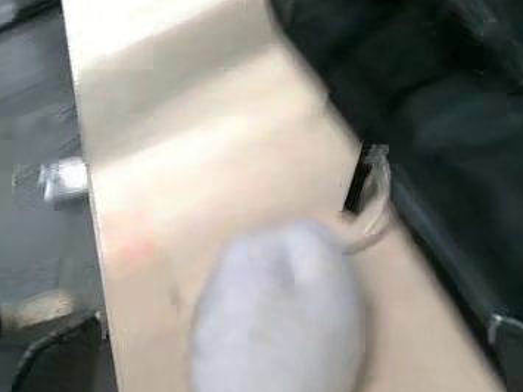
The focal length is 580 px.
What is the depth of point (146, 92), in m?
0.292
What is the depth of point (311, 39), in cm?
28.0
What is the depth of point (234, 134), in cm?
26.2
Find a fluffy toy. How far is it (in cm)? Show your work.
Pixel: (279, 332)
Edge pixels: (192, 366), (353, 388)
Apparent size = √((353 - 192)² + (388 - 366)²) = 162 px
True size ≈ 5.6 cm
Depth = focal length × true size / apparent size = 580 × 5.6 / 162 = 20.0 cm
